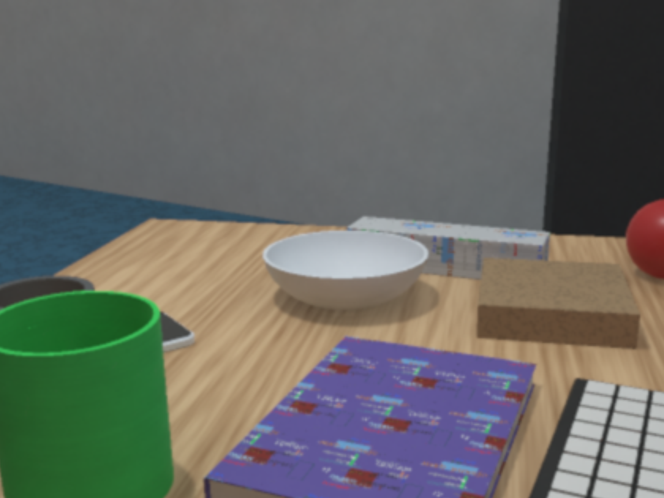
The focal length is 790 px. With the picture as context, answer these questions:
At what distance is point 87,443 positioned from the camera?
1.207 feet

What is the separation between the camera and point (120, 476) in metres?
0.381

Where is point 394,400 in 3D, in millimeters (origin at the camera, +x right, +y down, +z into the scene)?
(38, 92, 479)

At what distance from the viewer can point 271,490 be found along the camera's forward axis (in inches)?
15.27

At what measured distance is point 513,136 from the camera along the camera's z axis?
2.749 meters

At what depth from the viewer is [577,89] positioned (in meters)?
1.693

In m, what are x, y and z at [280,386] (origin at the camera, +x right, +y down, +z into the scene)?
(-0.035, 0.093, 0.533)

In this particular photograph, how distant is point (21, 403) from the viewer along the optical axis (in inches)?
14.22

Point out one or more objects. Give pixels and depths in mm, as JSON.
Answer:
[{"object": "mug", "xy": [78, 410], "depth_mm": 362}, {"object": "box", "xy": [557, 304], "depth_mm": 598}, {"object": "bowl", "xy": [345, 261], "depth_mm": 749}]

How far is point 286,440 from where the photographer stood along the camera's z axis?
0.435 meters

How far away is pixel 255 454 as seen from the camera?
0.421 m
